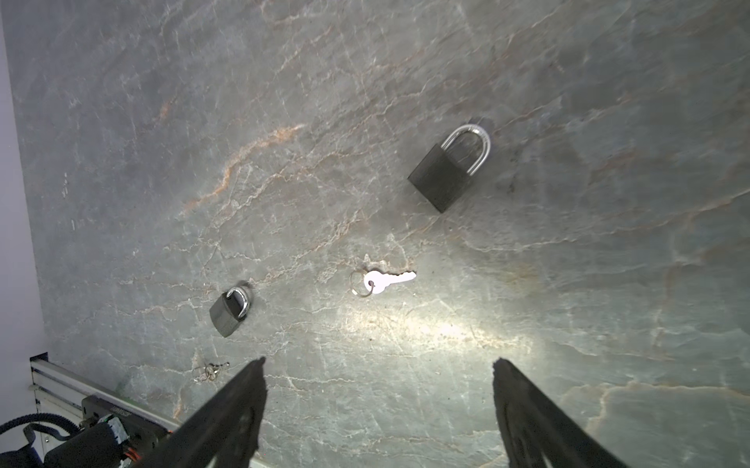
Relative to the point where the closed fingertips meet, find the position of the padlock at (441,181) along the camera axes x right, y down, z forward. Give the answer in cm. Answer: [4.0, -7.6, 6.9]
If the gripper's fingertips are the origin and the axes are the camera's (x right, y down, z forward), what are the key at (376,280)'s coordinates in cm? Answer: [-0.1, -1.1, 10.5]
